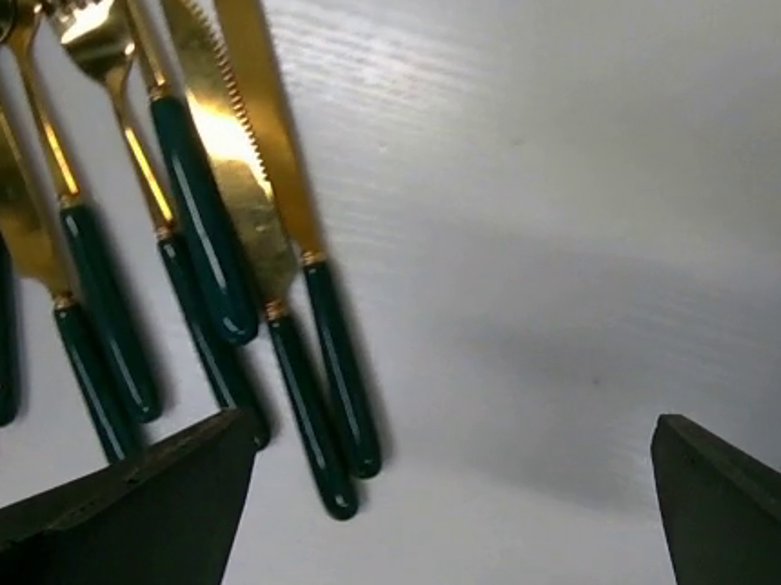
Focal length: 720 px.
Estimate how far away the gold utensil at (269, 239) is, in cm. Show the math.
Real span ~ 1.5 cm
Opposite edges: (245, 248), (286, 234)
Apparent span = sqrt((286 - 245)**2 + (248 - 234)**2) = 43 px
Depth = focal length * real span / apparent span = 720 * 1.5 / 43 = 25.1 cm
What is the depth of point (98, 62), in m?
0.229
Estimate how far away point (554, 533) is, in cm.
27.1
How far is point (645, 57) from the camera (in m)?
0.218
